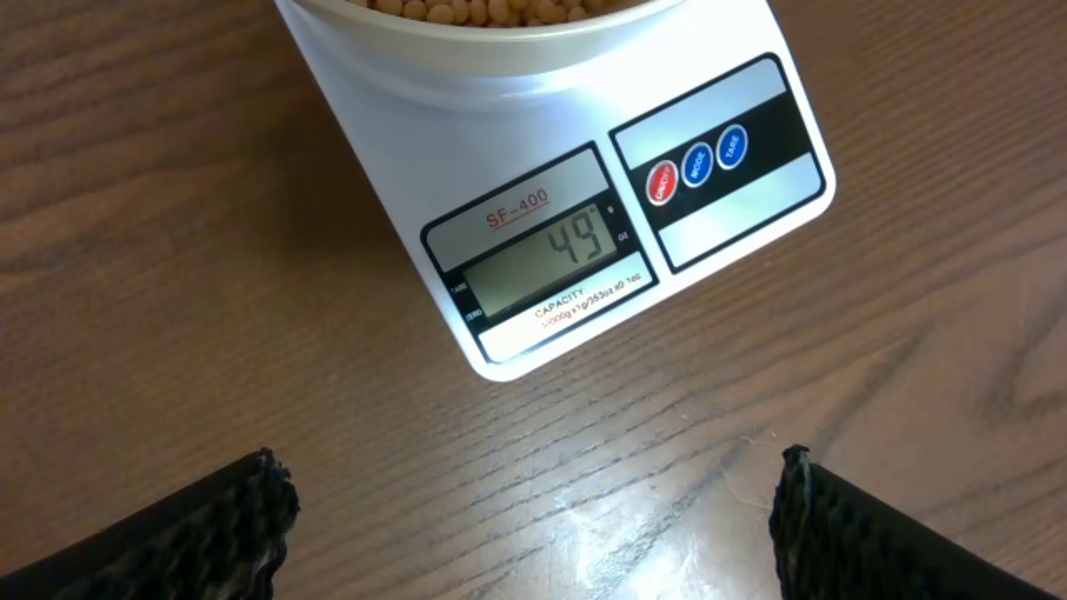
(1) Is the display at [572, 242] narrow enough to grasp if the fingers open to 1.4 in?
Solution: yes
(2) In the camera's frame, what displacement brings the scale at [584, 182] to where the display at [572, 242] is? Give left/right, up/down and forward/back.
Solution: 0.2 in left, 0.8 in down, 0.1 in forward
